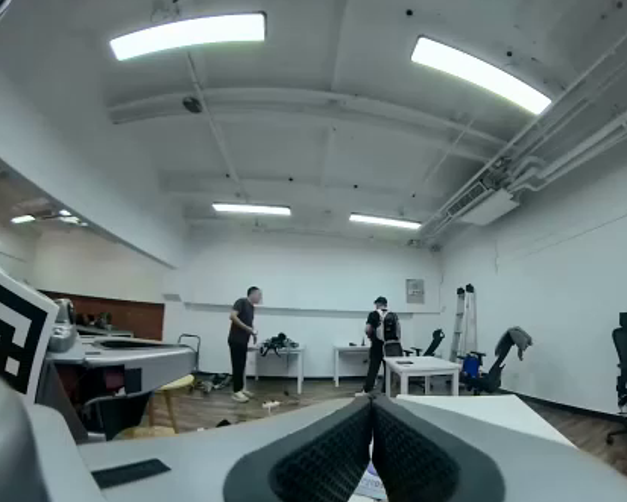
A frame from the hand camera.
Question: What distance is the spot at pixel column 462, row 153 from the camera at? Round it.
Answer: 98 in

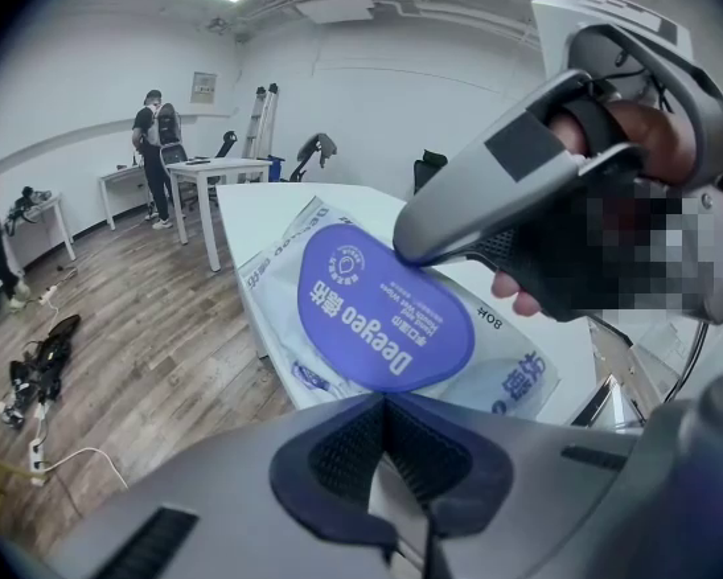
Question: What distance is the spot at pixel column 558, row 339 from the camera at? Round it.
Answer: 9 in

